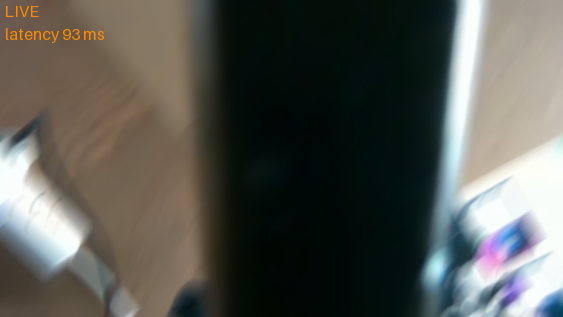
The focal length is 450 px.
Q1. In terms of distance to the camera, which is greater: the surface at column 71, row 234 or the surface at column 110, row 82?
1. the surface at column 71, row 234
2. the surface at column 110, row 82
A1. 2

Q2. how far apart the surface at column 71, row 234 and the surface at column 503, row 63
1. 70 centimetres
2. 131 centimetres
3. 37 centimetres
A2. 1

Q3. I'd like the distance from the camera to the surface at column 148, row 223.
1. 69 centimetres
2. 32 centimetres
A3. 1

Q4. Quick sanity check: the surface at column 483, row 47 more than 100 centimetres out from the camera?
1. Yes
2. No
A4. 2

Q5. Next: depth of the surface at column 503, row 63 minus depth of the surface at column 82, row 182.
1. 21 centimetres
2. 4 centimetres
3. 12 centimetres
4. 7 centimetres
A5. 3

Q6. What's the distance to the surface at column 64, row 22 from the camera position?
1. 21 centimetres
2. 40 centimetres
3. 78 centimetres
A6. 3

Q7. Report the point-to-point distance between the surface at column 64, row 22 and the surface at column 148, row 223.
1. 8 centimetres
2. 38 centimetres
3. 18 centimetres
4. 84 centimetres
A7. 2

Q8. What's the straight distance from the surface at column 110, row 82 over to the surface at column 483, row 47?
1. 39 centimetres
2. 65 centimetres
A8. 2

